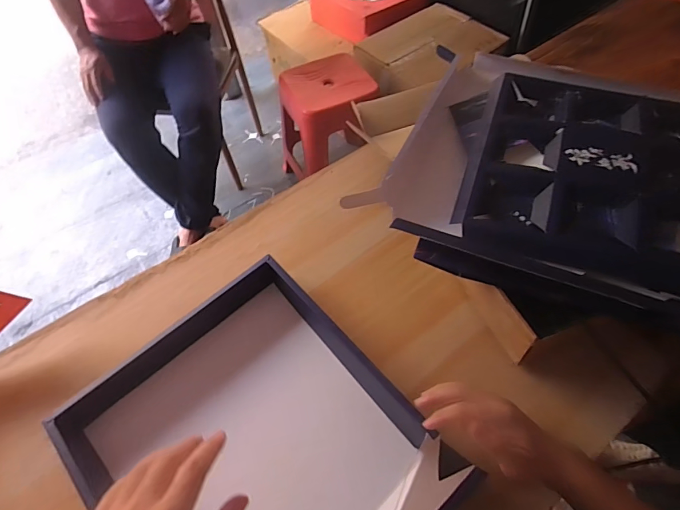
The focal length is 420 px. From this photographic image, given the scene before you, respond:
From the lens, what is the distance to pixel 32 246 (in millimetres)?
1938

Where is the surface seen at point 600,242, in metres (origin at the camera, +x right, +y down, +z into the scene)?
(0.336, -0.016, 0.527)

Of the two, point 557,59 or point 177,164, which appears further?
point 177,164

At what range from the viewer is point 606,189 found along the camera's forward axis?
1.759 feet

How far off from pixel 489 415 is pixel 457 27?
5.924 ft

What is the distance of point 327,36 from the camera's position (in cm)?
210.1

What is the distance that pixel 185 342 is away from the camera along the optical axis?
2.068ft

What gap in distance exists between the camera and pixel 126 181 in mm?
2116

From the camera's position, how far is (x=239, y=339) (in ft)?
2.105

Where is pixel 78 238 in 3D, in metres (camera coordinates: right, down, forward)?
(-1.177, -0.075, 1.950)

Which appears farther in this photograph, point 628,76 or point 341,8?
point 341,8

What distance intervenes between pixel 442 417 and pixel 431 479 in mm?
78

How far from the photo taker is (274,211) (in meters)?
0.746

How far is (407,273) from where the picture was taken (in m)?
0.620

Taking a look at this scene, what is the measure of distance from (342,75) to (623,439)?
1535mm

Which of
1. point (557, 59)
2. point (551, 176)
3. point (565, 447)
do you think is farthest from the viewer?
point (557, 59)

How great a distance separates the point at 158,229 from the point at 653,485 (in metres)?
2.002

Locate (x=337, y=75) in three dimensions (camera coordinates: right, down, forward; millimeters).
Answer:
(-7, -669, 1565)

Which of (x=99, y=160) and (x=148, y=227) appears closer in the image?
(x=148, y=227)

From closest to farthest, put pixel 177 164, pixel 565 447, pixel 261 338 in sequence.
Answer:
pixel 565 447, pixel 261 338, pixel 177 164

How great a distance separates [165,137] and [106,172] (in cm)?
80.3

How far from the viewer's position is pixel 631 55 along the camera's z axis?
1.052m

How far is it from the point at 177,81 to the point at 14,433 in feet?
3.892
